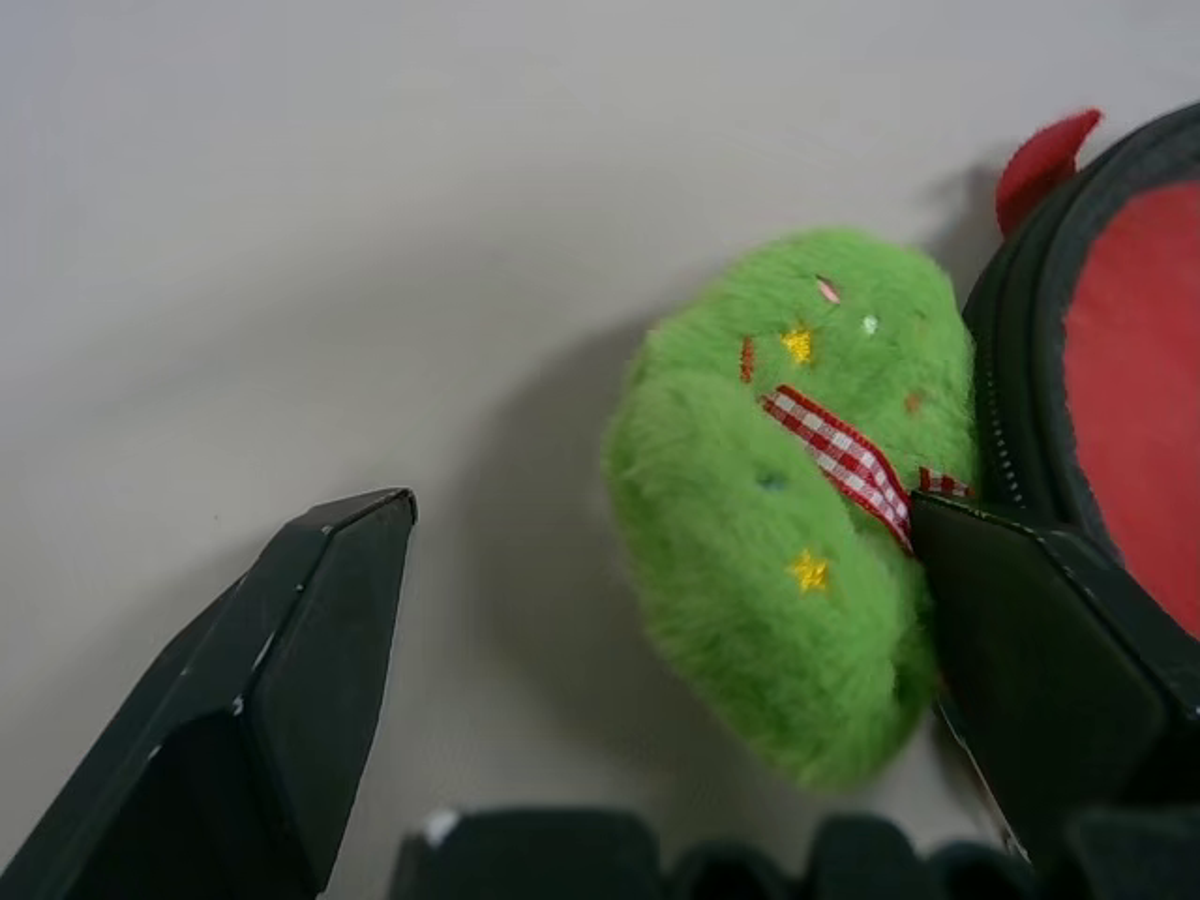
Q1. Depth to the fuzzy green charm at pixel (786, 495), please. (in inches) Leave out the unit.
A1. 3.3

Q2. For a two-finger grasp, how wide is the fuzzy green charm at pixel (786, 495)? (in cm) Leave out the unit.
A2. 4.1

